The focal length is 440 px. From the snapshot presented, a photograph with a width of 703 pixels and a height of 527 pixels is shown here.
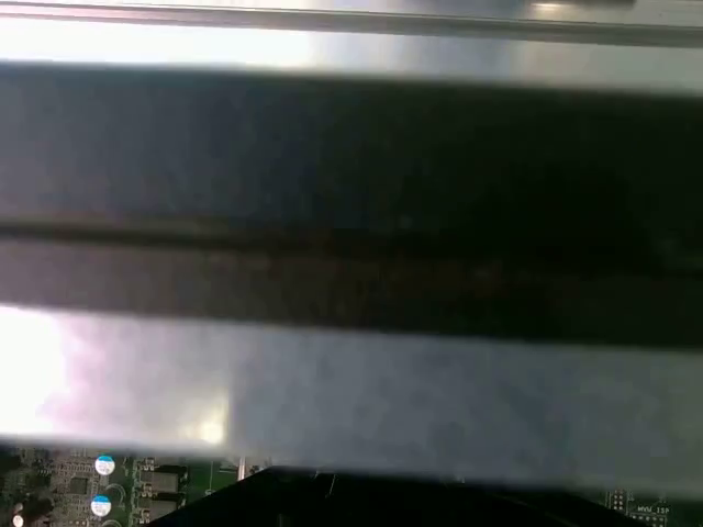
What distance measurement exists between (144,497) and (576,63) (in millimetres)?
259

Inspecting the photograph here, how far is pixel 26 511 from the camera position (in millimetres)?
166

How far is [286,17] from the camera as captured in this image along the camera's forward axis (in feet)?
0.67

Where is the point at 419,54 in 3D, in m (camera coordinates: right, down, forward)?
(0.032, -0.098, 0.198)

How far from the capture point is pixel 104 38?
0.20 m

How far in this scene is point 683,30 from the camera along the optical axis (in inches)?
7.70

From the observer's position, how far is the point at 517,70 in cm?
19.5

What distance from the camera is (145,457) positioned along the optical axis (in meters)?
0.17

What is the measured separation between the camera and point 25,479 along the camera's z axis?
0.557 feet

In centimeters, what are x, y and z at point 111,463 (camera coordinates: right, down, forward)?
(-8.9, 7.4, 16.2)

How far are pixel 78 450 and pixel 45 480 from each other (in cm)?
1.8

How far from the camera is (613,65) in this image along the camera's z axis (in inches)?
7.66

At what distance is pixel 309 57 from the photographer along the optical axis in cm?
19.9

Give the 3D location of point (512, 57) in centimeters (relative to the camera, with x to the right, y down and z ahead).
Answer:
(7.4, -9.6, 19.7)
